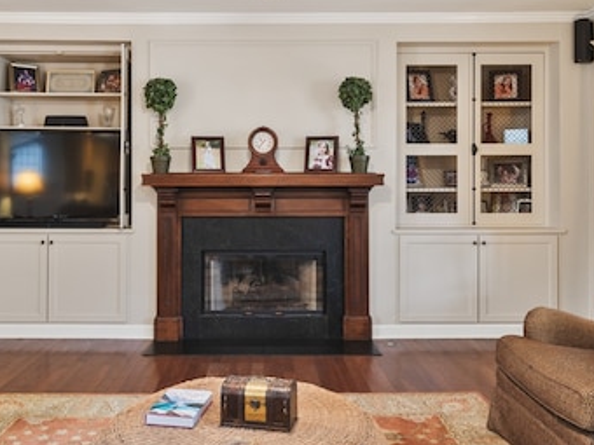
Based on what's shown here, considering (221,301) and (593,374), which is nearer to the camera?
(593,374)

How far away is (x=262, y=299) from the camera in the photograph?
477 cm

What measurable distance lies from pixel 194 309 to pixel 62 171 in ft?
5.09

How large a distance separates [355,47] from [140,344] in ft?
9.57

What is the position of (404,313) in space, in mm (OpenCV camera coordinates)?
(867, 731, 4799)

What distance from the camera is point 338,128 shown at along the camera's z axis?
4677 mm

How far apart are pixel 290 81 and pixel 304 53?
10.0 inches

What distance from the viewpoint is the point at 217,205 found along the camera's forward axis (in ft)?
15.0

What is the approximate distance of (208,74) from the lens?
462 cm

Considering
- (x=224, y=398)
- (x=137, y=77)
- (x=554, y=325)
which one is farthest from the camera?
(x=137, y=77)

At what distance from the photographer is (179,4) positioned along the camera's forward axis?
169 inches

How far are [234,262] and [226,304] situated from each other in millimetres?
347

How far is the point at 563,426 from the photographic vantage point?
2369 millimetres

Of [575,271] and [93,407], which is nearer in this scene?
[93,407]

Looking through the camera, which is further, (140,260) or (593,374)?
(140,260)

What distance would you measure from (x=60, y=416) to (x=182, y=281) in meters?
1.62

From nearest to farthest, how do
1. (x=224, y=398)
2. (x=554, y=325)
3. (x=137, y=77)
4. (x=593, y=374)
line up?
(x=224, y=398) → (x=593, y=374) → (x=554, y=325) → (x=137, y=77)

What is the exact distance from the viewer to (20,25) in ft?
14.8

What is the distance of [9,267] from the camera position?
4.63 metres

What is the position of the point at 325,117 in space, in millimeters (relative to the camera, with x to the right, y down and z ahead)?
(229, -856, 4676)

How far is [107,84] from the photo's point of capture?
4.81m

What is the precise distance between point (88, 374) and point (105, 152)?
176 cm

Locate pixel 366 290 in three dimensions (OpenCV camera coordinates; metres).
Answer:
(0.54, 0.53, 4.64)
